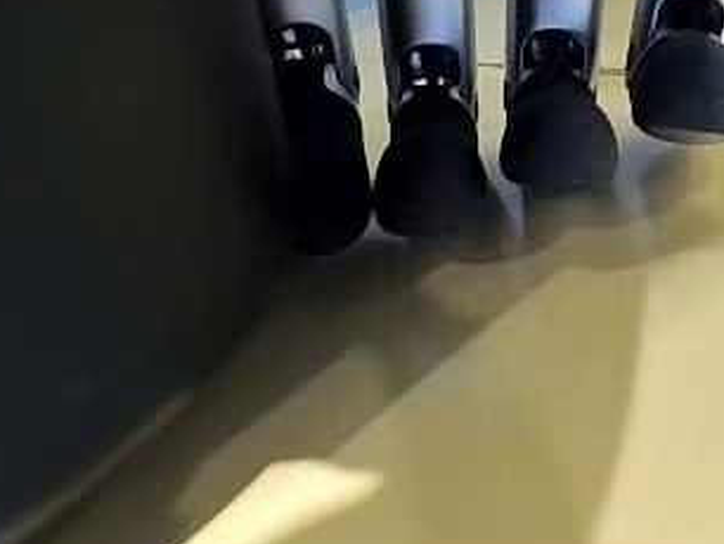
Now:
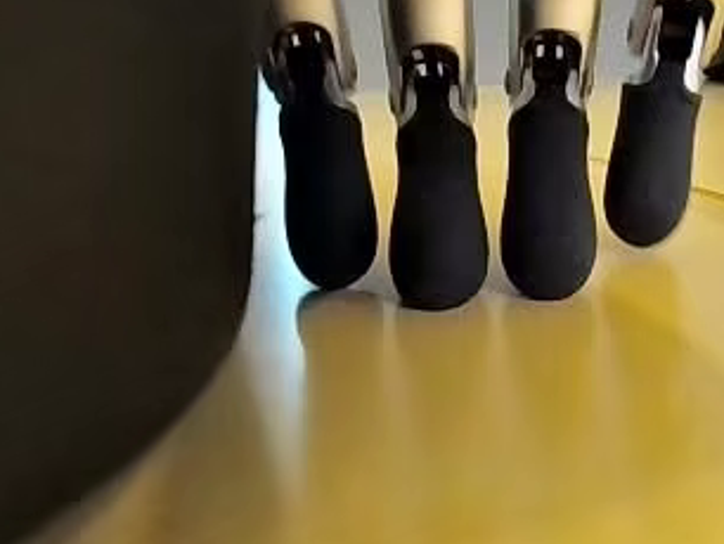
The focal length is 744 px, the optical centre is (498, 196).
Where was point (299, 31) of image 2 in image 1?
on the gripper
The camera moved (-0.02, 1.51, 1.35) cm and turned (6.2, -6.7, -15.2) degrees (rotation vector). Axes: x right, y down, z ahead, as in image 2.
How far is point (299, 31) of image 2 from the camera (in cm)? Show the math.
In image 1: it moves with the camera, so can't triangulate
Estimated depth ≈ 11.2 cm
